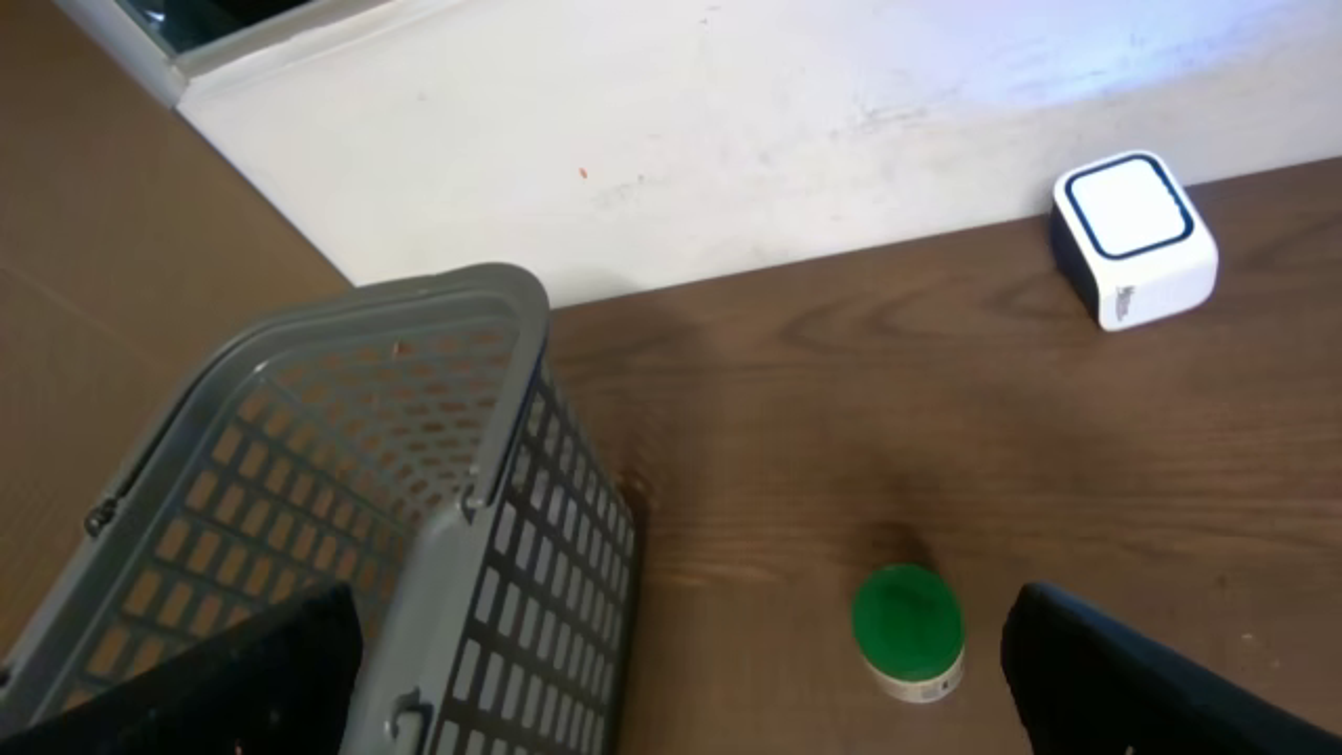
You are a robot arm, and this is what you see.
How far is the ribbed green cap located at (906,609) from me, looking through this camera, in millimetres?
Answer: 415 mm
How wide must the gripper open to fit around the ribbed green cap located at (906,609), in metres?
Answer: 0.062 m
